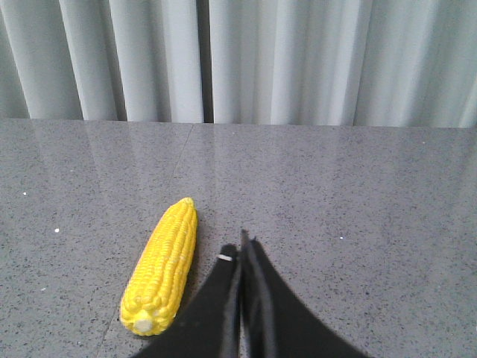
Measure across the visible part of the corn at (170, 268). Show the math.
Real size ≈ 4.4 cm
Edge pixels: (141, 257), (186, 275)
Size in the image = √((186 - 141)² + (275 - 257)²) = 48 px
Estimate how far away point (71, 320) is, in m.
0.33
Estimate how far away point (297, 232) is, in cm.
43.8
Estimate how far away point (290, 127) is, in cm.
70.9
